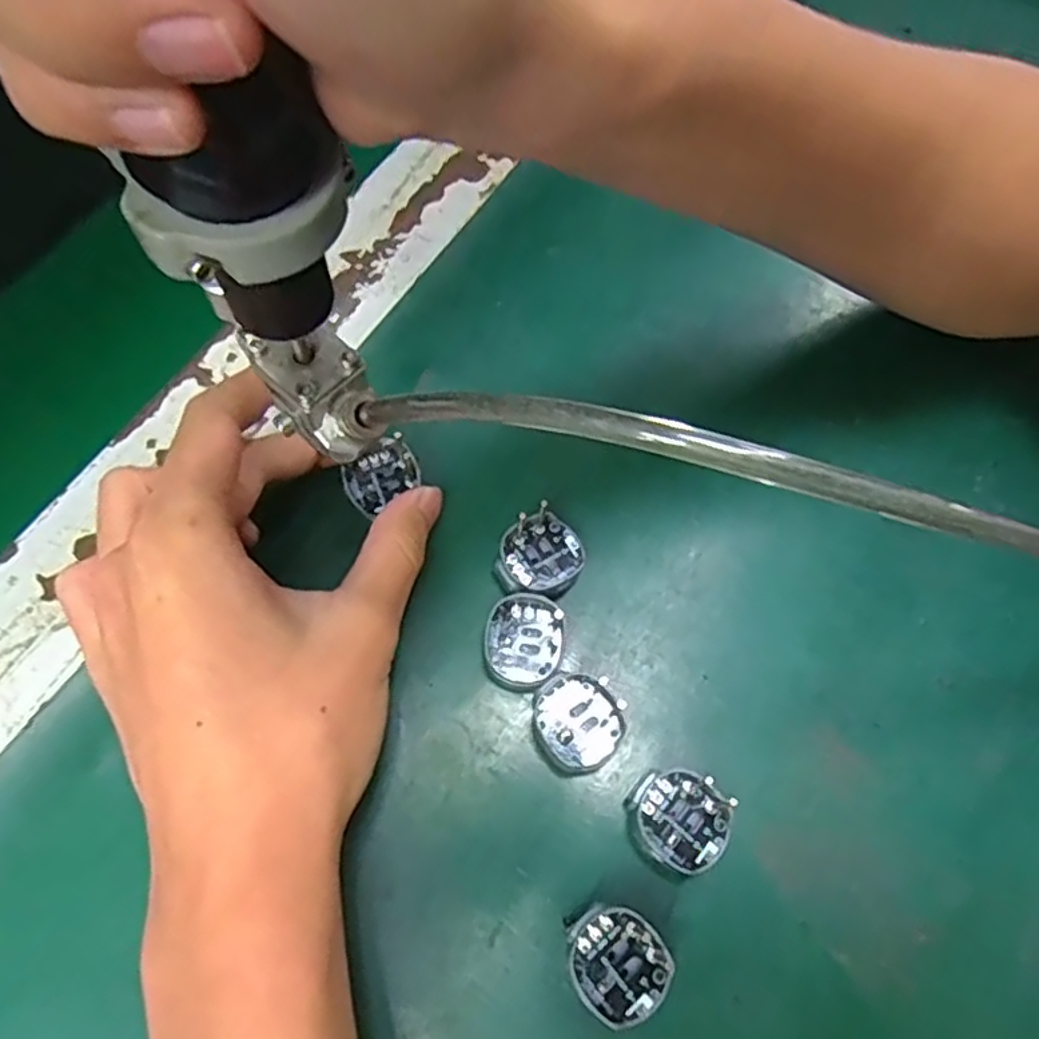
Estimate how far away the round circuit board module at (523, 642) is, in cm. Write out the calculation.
Edges: (523, 593), (523, 692)
True size ~ 3.1 cm
Apparent size = 692 - 593 = 99 px
Focal length ~ 770 px
Depth = focal length * true size / apparent size = 770 * 3.1 / 99 = 24.1 cm
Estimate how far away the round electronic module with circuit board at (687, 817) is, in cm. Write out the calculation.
Edges: (622, 805), (737, 805)
True size ~ 3.3 cm
Apparent size = 737 - 622 = 115 px
Depth = focal length * true size / apparent size = 770 * 3.3 / 115 = 22.1 cm
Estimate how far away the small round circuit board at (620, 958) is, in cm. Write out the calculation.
Edges: (620, 905), (620, 1029)
True size ~ 3.3 cm
Apparent size = 1029 - 905 = 124 px
Depth = focal length * true size / apparent size = 770 * 3.3 / 124 = 20.5 cm
